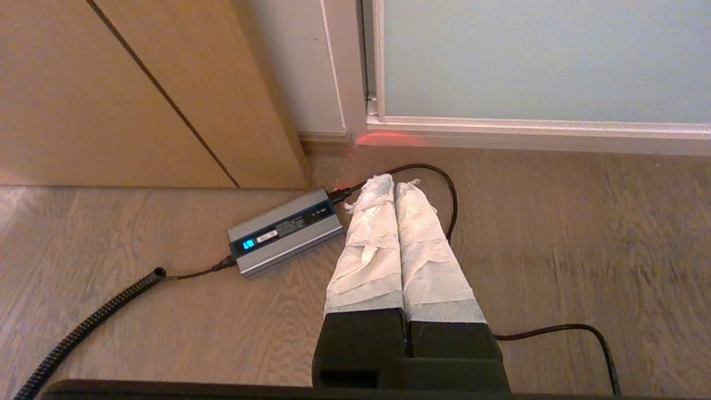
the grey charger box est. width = 0.110 m
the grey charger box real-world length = 0.222 m
